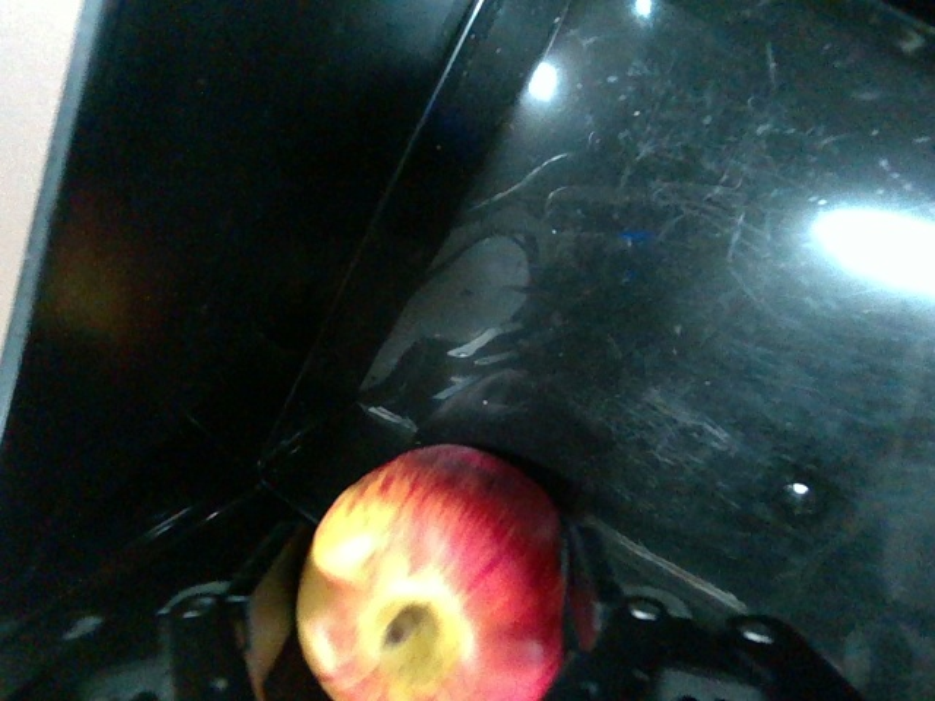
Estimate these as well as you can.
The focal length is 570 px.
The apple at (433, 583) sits 0.03 meters from the gripper's fingertips.
